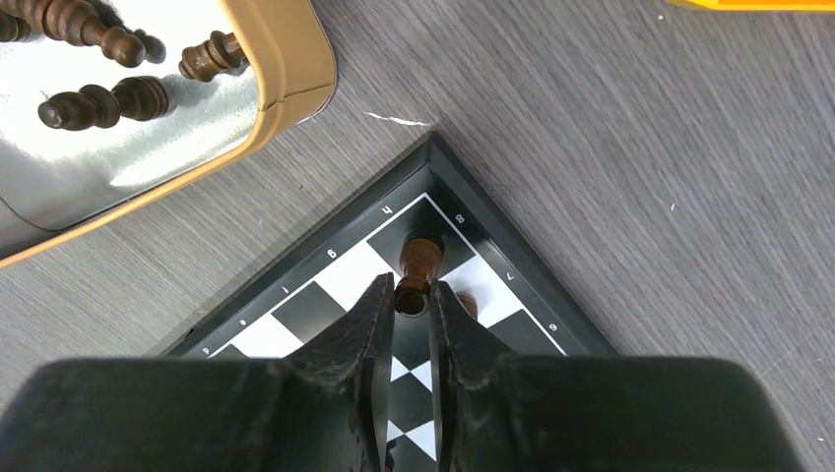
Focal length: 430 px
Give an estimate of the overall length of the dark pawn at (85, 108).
It's 43mm long.
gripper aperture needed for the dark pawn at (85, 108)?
Somewhere near 14mm.
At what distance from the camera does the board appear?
I'd estimate 161mm.
